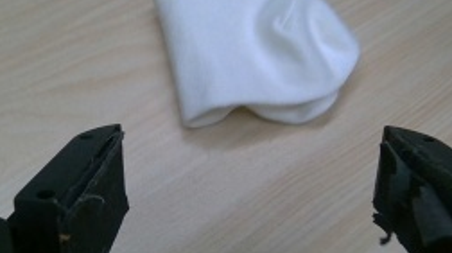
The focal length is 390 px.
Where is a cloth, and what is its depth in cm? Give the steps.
Pixel: (262, 45)
Edge pixels: (169, 53), (357, 47)
Span in pixels = sqrt((357 - 169)^2 + (53 - 47)^2) = 188 px
Physical span ≈ 9.1 cm
Depth = focal length * physical span / span in pixels = 390 * 9.1 / 188 = 18.9 cm
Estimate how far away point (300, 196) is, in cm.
15.9
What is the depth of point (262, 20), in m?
0.187
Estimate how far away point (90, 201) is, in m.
0.076
